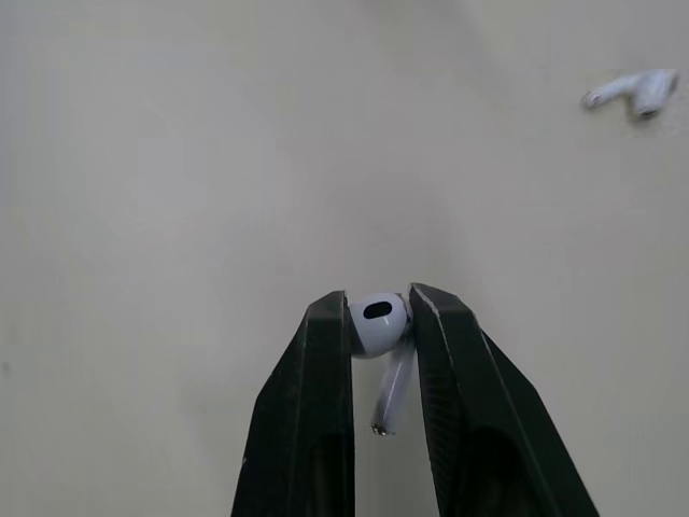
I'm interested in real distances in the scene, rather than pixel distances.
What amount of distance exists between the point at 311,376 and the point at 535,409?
0.035m

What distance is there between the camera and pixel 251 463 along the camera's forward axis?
0.196 ft

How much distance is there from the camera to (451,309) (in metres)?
0.078

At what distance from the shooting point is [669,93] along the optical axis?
17.0 cm

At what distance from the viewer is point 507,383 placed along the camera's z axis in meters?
0.066

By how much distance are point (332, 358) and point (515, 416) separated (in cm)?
2.9

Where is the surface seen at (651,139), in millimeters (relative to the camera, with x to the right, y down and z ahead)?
(122, -48, 166)

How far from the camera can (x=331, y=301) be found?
85 mm

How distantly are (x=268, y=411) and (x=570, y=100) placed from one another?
0.165 metres

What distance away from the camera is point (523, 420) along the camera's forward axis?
0.203 feet

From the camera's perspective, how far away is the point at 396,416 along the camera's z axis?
0.097m

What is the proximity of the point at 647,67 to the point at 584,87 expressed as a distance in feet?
0.102

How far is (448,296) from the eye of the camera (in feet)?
0.283

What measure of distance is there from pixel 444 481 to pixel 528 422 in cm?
1.9

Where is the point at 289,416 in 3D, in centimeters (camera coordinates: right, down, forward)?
(-0.9, 2.3, 6.3)

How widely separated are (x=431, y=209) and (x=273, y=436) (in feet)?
0.340

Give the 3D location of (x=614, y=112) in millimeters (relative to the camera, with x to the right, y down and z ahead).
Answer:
(106, -59, 166)

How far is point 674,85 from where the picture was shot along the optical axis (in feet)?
0.559
